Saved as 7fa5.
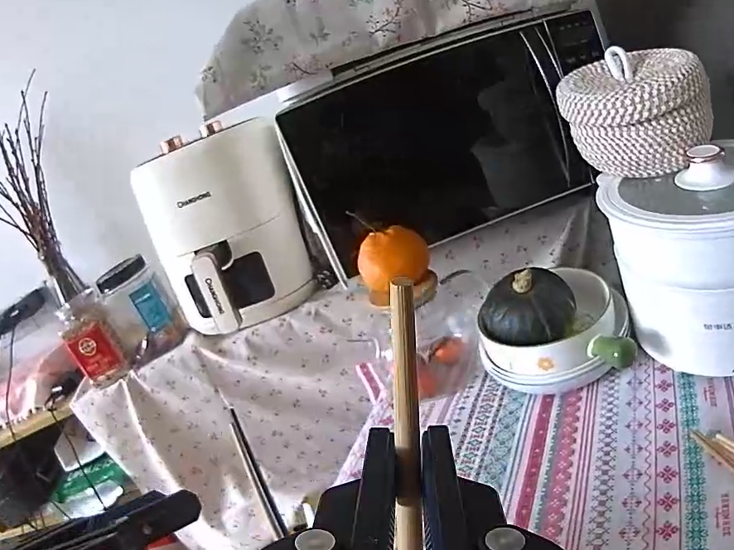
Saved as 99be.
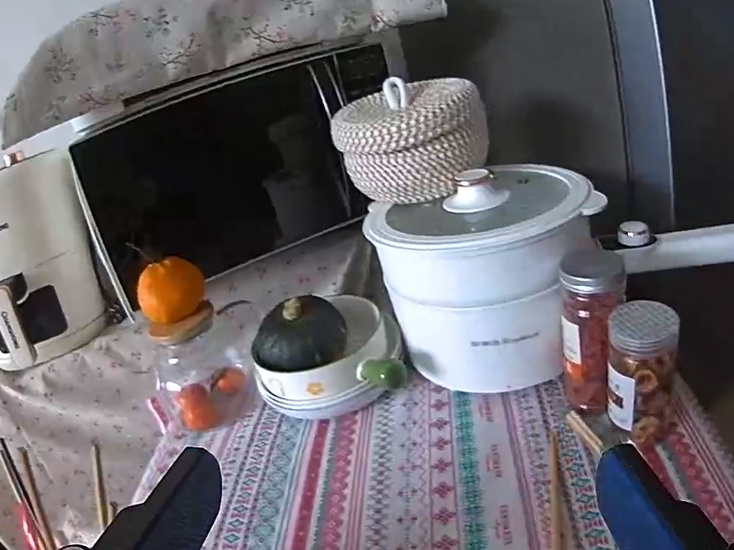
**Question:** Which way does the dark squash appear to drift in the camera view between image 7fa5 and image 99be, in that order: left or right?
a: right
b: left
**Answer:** b

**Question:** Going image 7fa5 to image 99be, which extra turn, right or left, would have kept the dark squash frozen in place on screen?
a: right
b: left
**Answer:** b

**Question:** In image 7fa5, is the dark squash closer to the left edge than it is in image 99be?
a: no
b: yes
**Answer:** a

